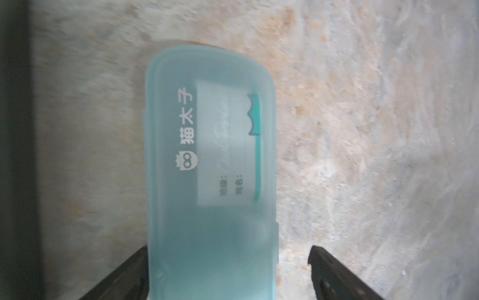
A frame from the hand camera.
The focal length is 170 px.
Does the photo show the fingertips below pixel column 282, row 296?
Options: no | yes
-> no
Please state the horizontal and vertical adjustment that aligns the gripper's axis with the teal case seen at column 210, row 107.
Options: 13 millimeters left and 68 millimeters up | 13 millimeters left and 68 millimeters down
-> 13 millimeters left and 68 millimeters up
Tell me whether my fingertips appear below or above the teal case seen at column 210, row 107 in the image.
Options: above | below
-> below
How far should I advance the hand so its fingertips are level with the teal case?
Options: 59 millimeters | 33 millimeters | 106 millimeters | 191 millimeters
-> 33 millimeters
